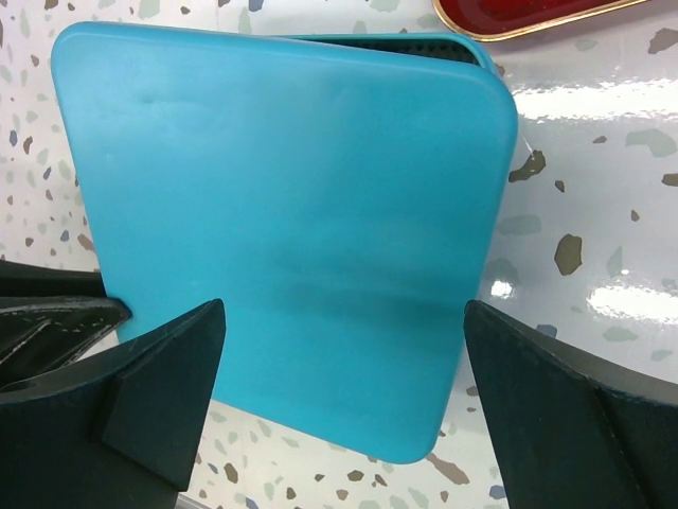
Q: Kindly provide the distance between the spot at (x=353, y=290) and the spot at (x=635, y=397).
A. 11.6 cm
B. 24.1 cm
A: A
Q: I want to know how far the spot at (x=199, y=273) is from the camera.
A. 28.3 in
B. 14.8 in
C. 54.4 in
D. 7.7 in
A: D
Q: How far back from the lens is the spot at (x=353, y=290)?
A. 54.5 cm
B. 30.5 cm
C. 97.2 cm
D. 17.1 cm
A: D
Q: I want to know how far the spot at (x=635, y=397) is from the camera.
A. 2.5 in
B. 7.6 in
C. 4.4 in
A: A
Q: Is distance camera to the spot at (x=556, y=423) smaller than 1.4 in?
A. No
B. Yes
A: A
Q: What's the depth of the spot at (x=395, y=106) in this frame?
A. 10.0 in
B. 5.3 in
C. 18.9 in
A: B
